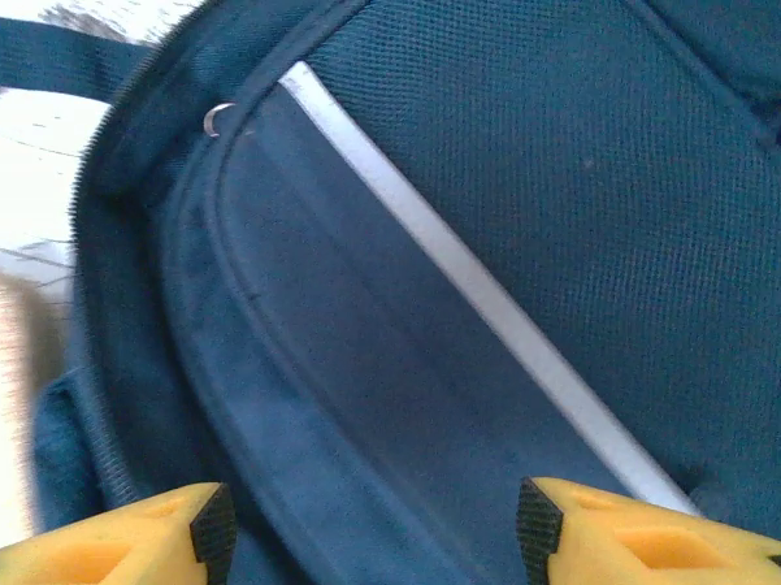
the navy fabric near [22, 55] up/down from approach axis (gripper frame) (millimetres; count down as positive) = -80
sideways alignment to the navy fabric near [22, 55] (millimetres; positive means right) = -141
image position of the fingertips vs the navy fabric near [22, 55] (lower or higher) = lower
